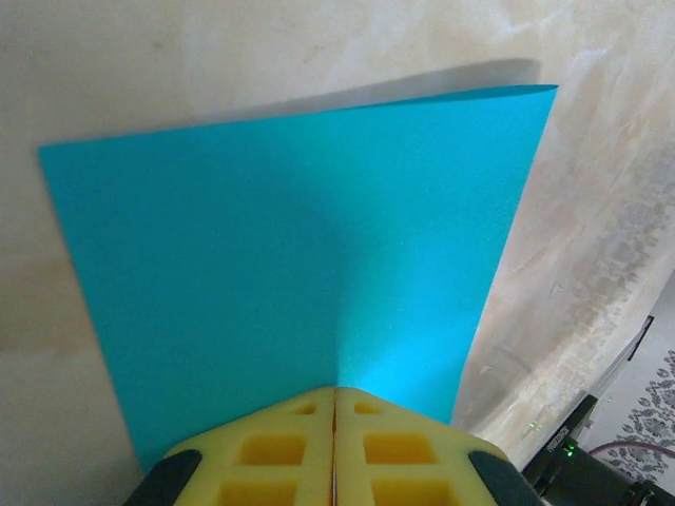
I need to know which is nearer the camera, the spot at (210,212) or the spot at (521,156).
The spot at (210,212)
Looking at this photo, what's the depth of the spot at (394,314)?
3.7 inches
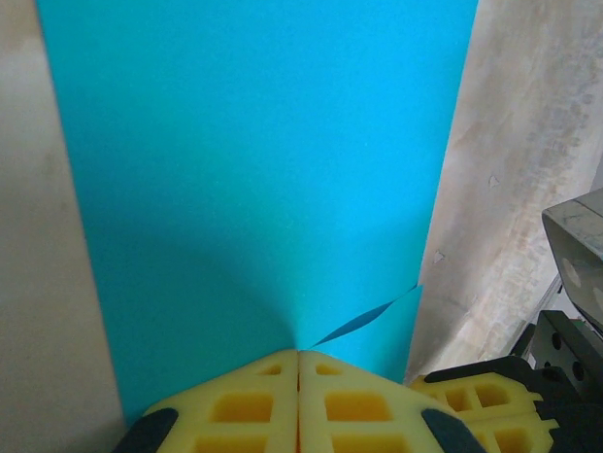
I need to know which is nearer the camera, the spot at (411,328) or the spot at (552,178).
The spot at (411,328)
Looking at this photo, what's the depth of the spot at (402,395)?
2.7 inches
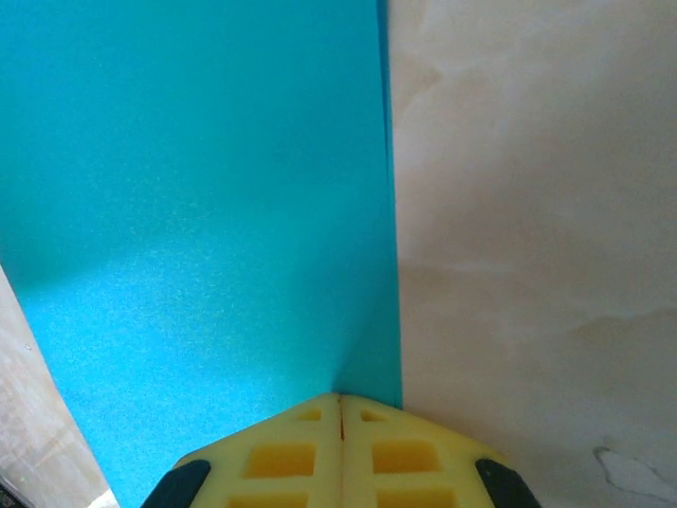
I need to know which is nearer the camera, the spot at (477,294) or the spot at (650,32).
The spot at (650,32)
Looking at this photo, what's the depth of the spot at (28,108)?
3.8 inches
